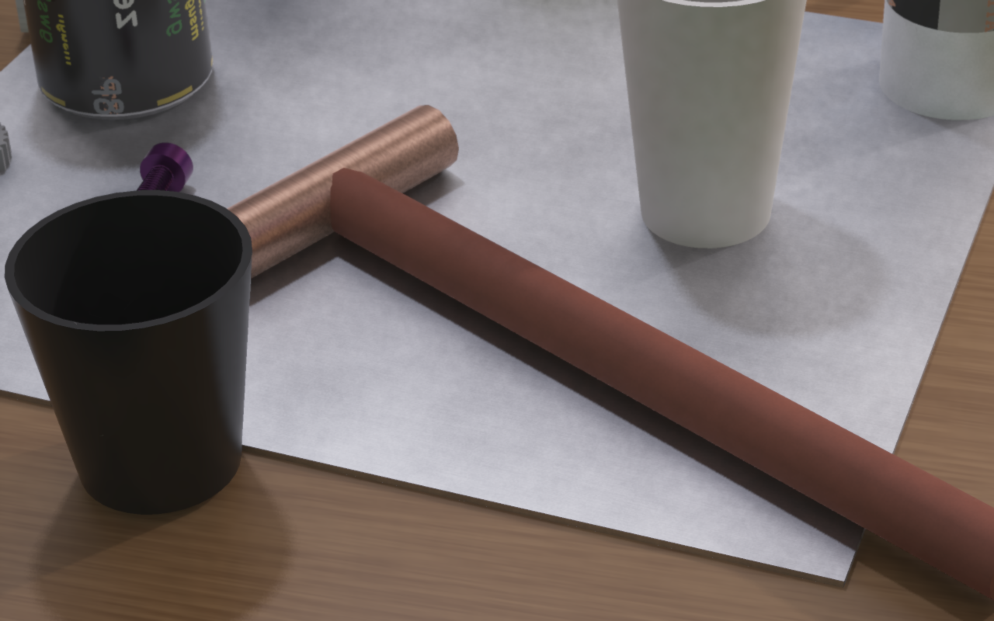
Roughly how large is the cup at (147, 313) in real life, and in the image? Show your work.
Actual span ≈ 10.4 cm
Edges: (103, 195), (216, 493)
Span in the image = sqrt((216 - 103)^2 + (493 - 195)^2) = 319 px
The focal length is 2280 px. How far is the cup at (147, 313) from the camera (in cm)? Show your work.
Distance = focal length * actual span / span in the image = 2280 * 10.4 / 319 = 74.3 cm
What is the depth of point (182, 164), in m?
0.887
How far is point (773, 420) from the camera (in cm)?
73.1
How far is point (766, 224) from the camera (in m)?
0.864
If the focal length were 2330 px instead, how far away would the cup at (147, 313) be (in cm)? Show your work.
Distance = focal length * actual span / span in the image = 2330 * 10.4 / 319 = 76.0 cm
